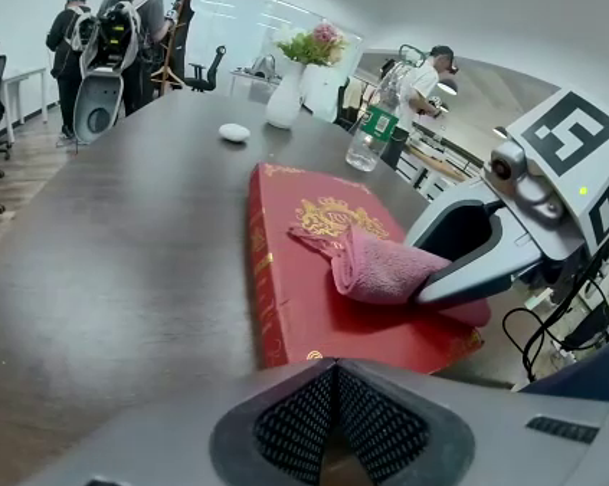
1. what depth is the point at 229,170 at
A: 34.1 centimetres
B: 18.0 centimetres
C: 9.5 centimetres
A: 34.1 centimetres
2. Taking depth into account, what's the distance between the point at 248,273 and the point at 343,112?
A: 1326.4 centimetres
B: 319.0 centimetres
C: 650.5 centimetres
B: 319.0 centimetres
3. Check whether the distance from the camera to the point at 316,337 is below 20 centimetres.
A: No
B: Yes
B: Yes
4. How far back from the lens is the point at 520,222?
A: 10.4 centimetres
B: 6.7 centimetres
A: 10.4 centimetres
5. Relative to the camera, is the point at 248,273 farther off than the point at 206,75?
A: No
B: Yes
A: No
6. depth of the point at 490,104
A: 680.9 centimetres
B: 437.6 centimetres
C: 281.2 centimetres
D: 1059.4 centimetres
C: 281.2 centimetres
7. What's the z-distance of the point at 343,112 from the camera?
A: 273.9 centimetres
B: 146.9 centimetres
A: 273.9 centimetres
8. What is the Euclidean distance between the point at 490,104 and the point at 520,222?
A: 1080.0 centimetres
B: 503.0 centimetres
B: 503.0 centimetres
